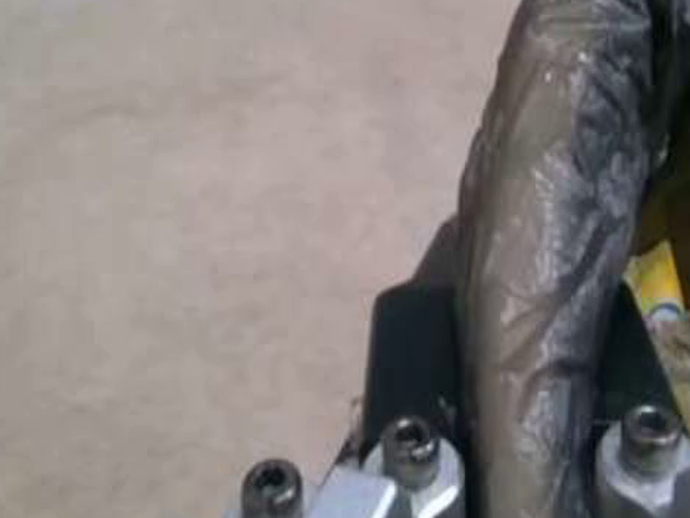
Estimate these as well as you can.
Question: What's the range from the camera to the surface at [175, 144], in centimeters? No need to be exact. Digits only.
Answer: 79

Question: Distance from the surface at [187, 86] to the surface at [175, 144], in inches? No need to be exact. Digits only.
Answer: 4

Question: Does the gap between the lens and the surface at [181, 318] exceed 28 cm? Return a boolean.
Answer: true

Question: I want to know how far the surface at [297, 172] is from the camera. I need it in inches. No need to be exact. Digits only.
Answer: 30

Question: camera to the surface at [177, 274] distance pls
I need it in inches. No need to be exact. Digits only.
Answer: 27

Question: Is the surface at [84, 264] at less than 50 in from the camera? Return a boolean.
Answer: true

